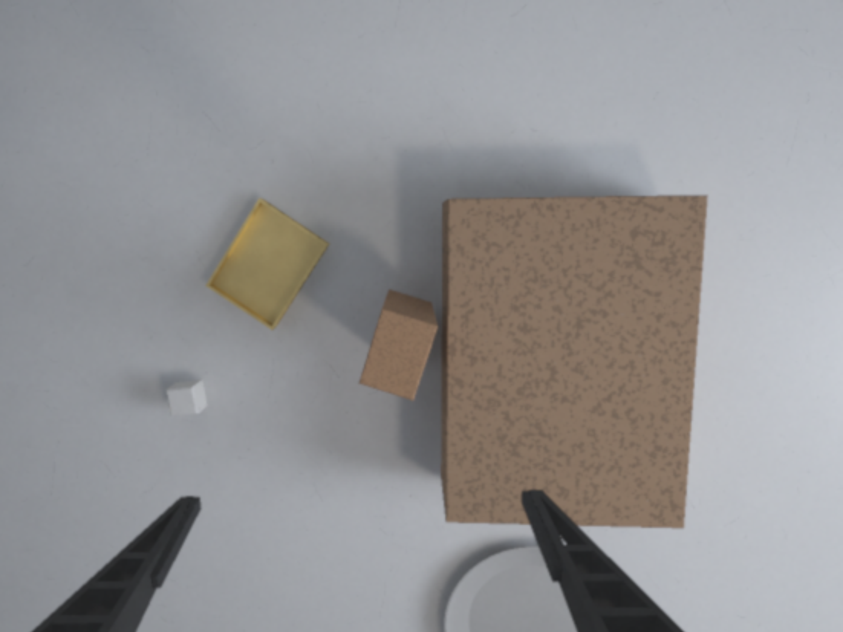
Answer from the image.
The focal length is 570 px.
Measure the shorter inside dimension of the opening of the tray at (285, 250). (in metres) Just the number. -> 0.053
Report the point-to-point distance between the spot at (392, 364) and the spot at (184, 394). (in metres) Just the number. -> 0.174
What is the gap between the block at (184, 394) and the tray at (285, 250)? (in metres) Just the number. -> 0.064
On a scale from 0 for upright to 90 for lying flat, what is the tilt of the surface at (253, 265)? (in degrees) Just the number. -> 90
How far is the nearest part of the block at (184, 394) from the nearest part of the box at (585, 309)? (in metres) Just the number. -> 0.174
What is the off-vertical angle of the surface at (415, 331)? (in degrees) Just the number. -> 90
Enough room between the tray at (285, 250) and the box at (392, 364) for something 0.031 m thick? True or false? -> True
